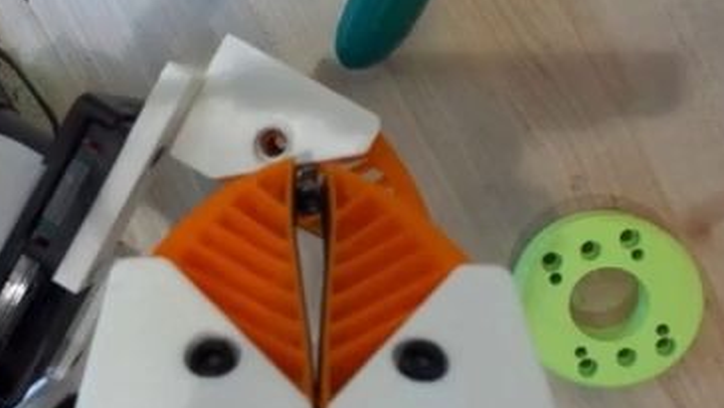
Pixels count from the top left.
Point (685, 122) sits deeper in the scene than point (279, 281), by 0.233 metres.
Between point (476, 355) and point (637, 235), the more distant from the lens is point (637, 235).
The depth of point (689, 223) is 0.381 metres.
